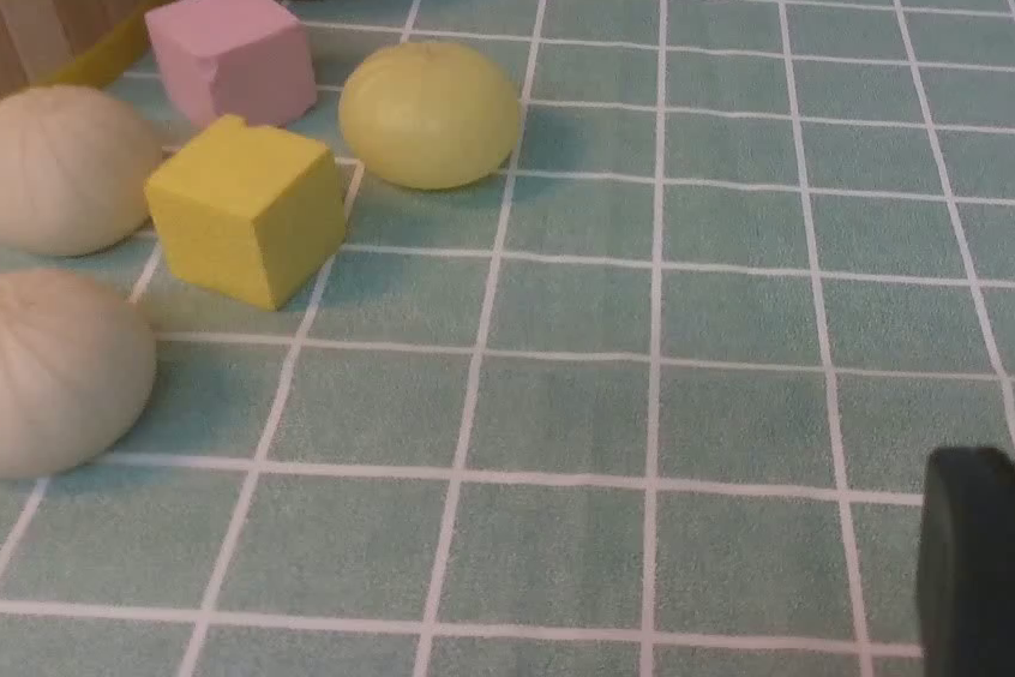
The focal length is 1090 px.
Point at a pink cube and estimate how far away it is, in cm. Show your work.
Location: (229, 39)
Opposite edges: (165, 84), (306, 37)
Size in the image = √((306 − 165)² + (84 − 37)²) = 149 px
Real size ≈ 4.8 cm
Distance = focal length × real size ÷ size in the image = 1090 × 4.8 ÷ 149 = 35.1 cm
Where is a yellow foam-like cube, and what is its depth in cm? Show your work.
Location: (245, 195)
Opposite edges: (150, 176), (340, 242)
Size in the image = √((340 − 150)² + (242 − 176)²) = 201 px
Real size ≈ 5.4 cm
Distance = focal length × real size ÷ size in the image = 1090 × 5.4 ÷ 201 = 29.3 cm
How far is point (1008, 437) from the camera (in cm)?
28.7
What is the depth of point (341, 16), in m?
0.416
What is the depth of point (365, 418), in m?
0.279
